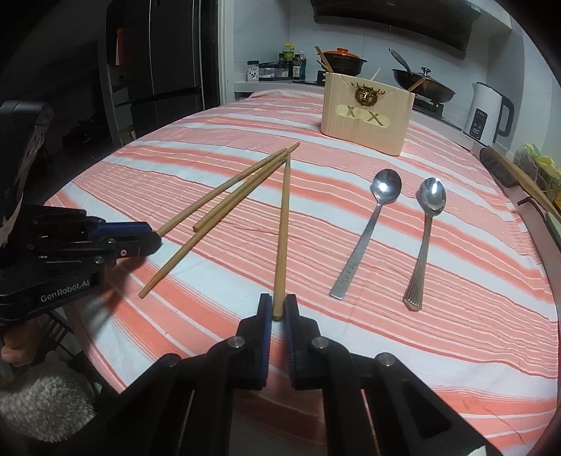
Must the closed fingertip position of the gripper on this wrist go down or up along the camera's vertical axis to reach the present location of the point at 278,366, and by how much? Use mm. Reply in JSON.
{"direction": "down", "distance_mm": 29}

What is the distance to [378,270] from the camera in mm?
150

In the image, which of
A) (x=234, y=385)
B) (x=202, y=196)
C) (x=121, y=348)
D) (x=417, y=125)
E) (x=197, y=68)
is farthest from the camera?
(x=197, y=68)

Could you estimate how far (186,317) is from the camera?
0.389ft

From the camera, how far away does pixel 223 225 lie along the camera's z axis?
180 millimetres

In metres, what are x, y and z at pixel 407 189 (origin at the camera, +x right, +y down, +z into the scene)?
(0.171, -0.070, 0.240)

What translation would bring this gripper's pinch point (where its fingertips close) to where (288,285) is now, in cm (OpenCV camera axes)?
(0.7, -0.9, 1.1)

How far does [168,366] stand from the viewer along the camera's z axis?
6.0 centimetres

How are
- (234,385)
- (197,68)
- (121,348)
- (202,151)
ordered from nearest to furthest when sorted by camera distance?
(234,385) < (121,348) < (202,151) < (197,68)

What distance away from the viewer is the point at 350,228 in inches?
7.13

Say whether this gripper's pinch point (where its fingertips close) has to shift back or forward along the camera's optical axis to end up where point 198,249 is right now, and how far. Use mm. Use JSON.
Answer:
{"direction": "forward", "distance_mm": 31}

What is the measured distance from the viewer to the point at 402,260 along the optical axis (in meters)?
0.157

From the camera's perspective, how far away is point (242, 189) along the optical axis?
21.7 cm

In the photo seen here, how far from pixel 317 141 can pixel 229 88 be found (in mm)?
748

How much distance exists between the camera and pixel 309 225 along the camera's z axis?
182 mm

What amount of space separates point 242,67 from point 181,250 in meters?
1.040

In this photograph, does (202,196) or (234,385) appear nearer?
(234,385)

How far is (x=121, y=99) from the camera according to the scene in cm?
151.7

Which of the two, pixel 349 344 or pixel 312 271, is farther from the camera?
pixel 312 271

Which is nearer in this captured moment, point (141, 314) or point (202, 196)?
point (141, 314)

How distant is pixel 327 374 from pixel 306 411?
1.78 inches

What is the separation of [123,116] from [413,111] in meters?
2.681

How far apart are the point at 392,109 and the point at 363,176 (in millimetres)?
156

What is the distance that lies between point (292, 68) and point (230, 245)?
1.324 metres

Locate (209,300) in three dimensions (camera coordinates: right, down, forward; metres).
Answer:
(-0.042, 0.037, 0.129)

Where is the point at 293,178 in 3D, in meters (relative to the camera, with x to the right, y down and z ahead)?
(0.019, -0.073, 0.239)

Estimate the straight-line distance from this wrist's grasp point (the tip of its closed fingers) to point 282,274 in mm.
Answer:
22
